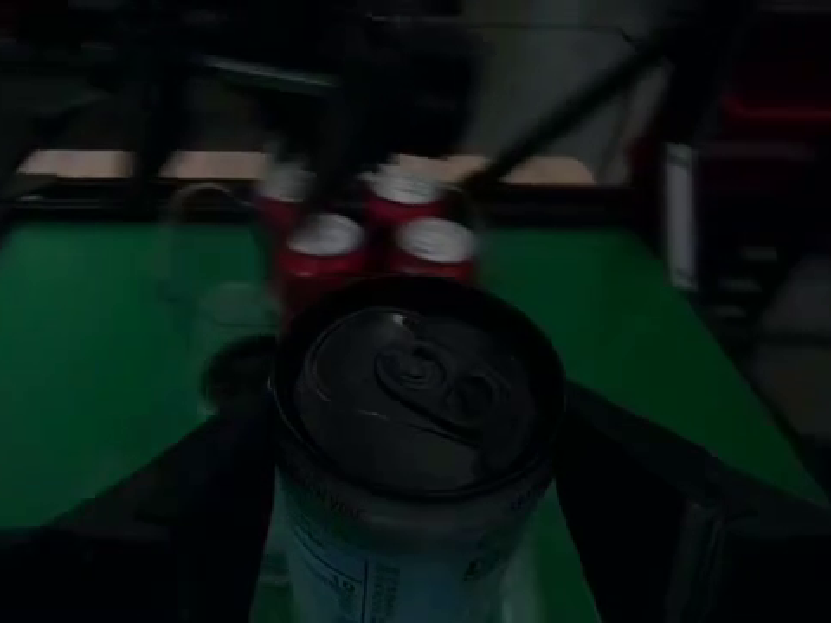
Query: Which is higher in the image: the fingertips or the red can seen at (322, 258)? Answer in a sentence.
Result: The red can seen at (322, 258) is higher in the image.
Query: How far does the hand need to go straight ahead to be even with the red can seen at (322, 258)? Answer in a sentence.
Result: Looking down the gripper's axis, the fingertips are behind the red can seen at (322, 258) by 285 mm.
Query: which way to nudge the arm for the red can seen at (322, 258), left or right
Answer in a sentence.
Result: Relative to the end effector, the red can seen at (322, 258) falls on the left.
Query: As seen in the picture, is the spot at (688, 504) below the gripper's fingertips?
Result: Yes.
